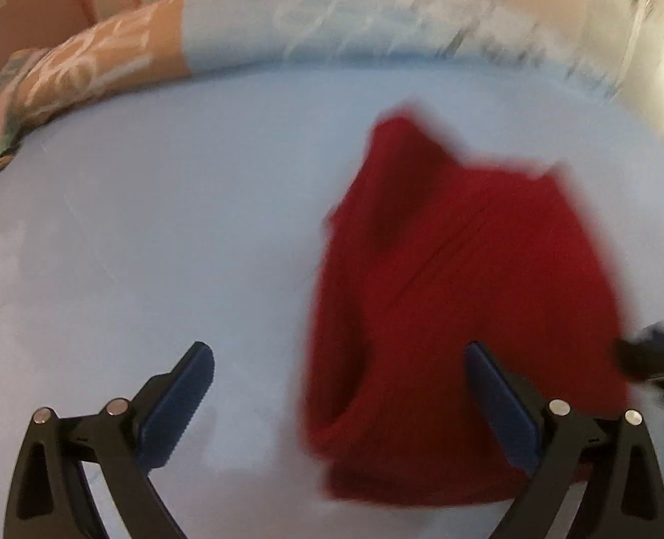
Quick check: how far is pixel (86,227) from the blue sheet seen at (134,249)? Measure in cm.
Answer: Around 9.9 centimeters.
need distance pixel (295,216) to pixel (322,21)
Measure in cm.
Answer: Around 45.1 centimeters.
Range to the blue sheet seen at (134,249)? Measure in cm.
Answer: Around 25.0 centimeters.
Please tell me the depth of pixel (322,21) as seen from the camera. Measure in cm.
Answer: Around 44.2 centimeters.
